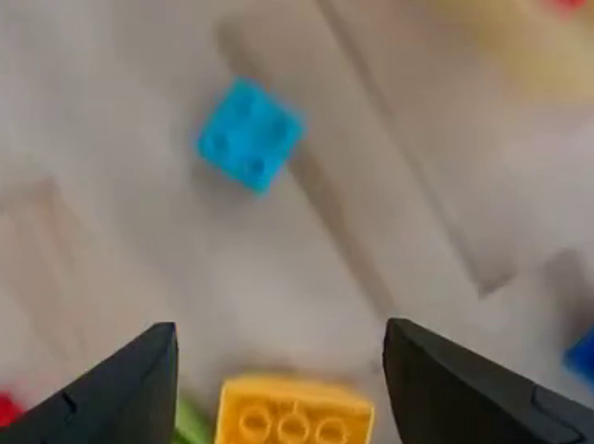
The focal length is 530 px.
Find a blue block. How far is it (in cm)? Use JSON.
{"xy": [253, 130], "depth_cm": 20.2}
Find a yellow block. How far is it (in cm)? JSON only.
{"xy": [297, 423], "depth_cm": 22.9}
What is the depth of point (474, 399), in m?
0.072
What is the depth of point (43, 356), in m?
0.248
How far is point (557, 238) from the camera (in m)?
0.225
